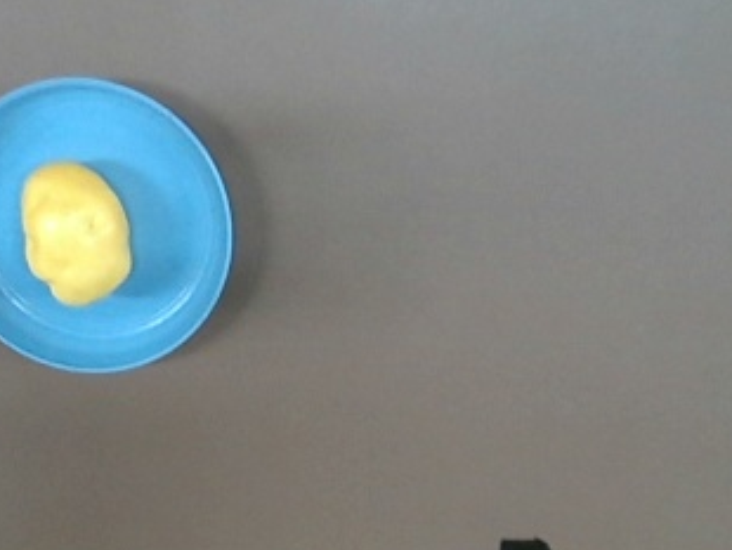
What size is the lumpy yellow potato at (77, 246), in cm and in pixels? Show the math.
Physical size ≈ 9.0 cm
Edge pixels: (69, 164), (84, 305)
Apparent size = √((84 - 69)² + (305 - 164)²) = 142 px
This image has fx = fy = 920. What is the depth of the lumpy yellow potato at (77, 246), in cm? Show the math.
Depth = focal length · physical size / apparent size = 920 · 9.0 / 142 = 58.3 cm
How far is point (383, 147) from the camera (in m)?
0.586
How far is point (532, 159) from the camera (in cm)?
57.9
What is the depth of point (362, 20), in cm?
56.9
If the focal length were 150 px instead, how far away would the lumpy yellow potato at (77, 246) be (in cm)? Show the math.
Depth = focal length · physical size / apparent size = 150 · 9.0 / 142 = 9.5 cm
